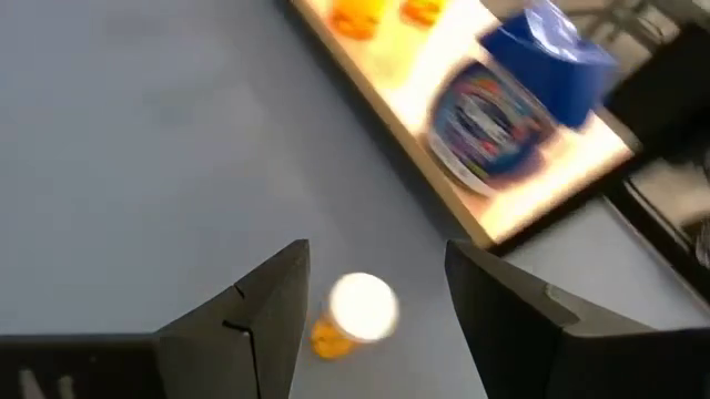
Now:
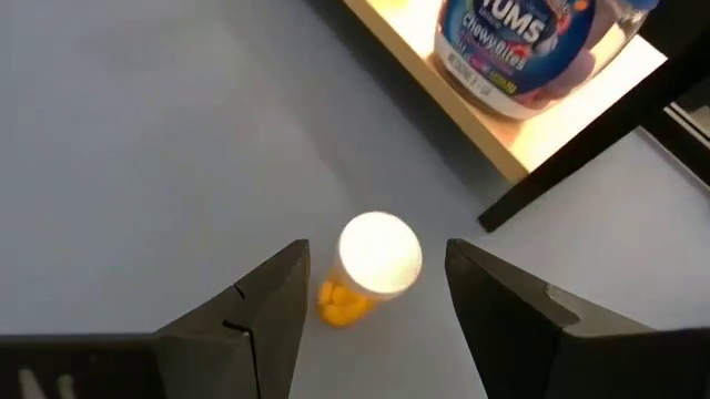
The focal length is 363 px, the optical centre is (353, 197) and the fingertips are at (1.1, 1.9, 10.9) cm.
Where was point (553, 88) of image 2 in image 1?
[514, 176]
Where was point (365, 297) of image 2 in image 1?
[351, 339]
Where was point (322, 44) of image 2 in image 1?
[331, 112]
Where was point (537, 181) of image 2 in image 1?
[498, 250]
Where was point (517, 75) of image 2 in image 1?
[488, 165]
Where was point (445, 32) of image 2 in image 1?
[433, 123]
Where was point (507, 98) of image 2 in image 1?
[480, 180]
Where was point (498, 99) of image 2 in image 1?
[472, 180]
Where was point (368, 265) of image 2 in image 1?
[354, 316]
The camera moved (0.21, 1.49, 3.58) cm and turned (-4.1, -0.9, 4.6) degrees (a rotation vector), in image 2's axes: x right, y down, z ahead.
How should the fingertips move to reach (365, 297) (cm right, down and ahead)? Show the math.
Same point in image 1: (351, 339)
Lens distortion: small, but the parallax is too slight for a reliable depth
Estimated depth ~ 10.8 cm
Right of the camera = (x - centre x) * depth / focal length = (365 - 353) * 10.8 / 363 = 0.4 cm
Down from the camera = (y - centre y) * depth / focal length = (297 - 197) * 10.8 / 363 = 3.0 cm
Offset = (right, down, depth) - fingertips = (0.4, 3.0, 10.8) - (1.1, 1.9, 10.9) = (-0.7, 1.1, -0.1) cm
Between the fingers? maybe
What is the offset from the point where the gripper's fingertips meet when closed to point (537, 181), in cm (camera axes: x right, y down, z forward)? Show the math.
Same point in image 1: (498, 250)
Lens distortion: small
Without the rotation = (498, 250) rotated by (4.1, 0.9, -4.6) degrees = (506, 212)
Shift in x = 506 - 537 = -31 px
Pixels from centre = 506 - 353 = 153 px
Depth = (focal length * move right - pixels from centre * move ahead) / shift = (363 * 0.21 - 153 * 3.58) / (-31) = (76.23 - 547.74) / (-31) = -471.51 / (-31) = 15.2 cm
Right of the camera = (x - centre x) * depth / focal length = (537 - 353) * 15.2 / 363 = 7.7 cm
Down from the camera = (y - centre y) * depth / focal length = (181 - 197) * 15.2 / 363 = -0.7 cm
Offset = (right, down, depth) - fingertips = (7.7, -0.7, 15.2) - (1.1, 1.9, 10.9) = (6.6, -2.6, 4.3) cm
Between the fingers? no
